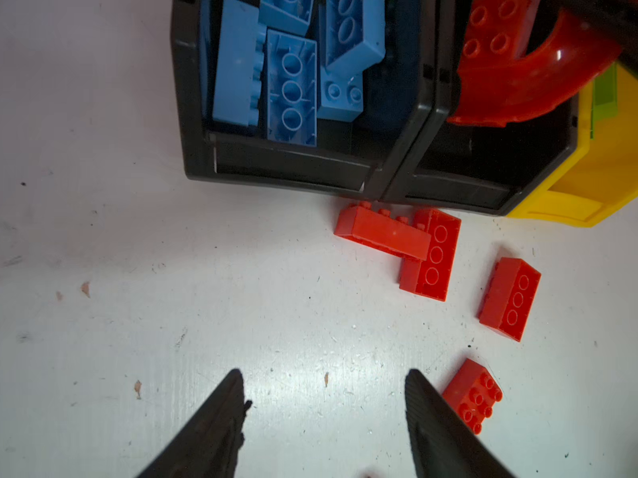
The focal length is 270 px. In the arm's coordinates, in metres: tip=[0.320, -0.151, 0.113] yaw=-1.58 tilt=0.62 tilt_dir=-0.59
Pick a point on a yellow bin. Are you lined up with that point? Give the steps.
Yellow bin: at (615, 165)
Spot straight below the gripper: (271, 317)
Error right in the image ≈ 0.318 m
Error up in the image ≈ 0.118 m
Image right, in the arm's axes = (cos(yaw), sin(yaw)) = (cos(-1.58), sin(-1.58)) = (-0.009, -1.000)
Image up, in the arm's axes = (-sin(yaw), cos(yaw)) = (1.000, -0.009)
Move = error right · image right + error up · image up = 0.318 · (-0.009, -1.000) + 0.118 · (1.000, -0.009) = (0.115, -0.319) m
New position = tip + move = (0.320, -0.151) + (0.115, -0.319) = (0.435, -0.470) m
Distance to move = √(0.115² + (-0.319)²) = 0.339 m
Lined up (within 0.02 m)? 0.339 ≥ 0.02, so no
